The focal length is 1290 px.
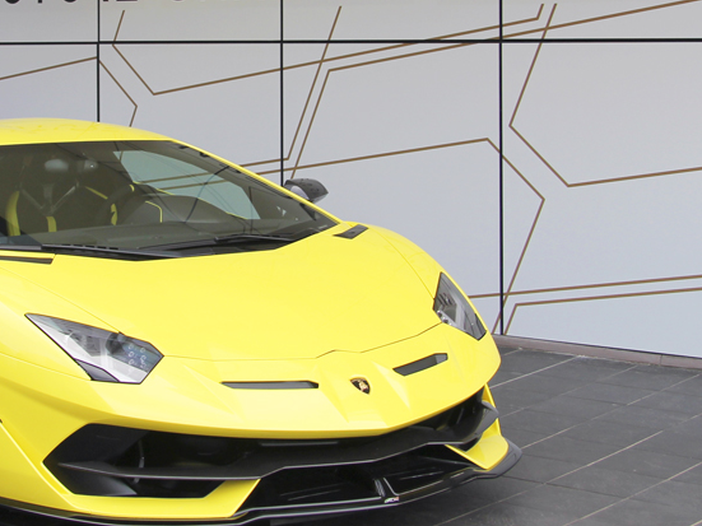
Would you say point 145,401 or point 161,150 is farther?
point 161,150

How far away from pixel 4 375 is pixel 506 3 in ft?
14.1

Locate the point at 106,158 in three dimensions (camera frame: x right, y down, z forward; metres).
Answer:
(-0.99, -0.42, 5.16)

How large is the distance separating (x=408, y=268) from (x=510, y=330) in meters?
2.83

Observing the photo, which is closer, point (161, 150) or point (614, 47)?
point (161, 150)

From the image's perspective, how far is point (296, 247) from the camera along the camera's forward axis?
15.6 feet

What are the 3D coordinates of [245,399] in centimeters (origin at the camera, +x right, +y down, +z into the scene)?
(-31, 39, 373)

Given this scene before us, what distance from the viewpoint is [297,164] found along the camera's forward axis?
8.10 metres

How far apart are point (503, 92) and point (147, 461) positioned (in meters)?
4.08

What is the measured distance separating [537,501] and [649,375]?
2310 mm

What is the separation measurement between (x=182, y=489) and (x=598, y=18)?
419 centimetres

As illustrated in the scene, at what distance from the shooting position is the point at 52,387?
3.75m

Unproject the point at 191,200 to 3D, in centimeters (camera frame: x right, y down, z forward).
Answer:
(-64, -25, 516)

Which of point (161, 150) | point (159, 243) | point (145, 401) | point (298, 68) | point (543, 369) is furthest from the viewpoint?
point (298, 68)

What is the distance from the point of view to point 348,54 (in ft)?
25.6

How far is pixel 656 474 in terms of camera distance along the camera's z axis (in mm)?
4915

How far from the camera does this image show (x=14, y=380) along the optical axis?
3.84 m

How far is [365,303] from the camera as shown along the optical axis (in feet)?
14.3

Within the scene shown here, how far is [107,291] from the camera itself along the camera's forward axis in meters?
4.07

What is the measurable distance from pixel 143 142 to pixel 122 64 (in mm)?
3606

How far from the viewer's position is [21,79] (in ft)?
30.6

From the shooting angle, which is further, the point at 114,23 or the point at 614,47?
the point at 114,23

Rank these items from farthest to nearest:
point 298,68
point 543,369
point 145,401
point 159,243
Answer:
1. point 298,68
2. point 543,369
3. point 159,243
4. point 145,401
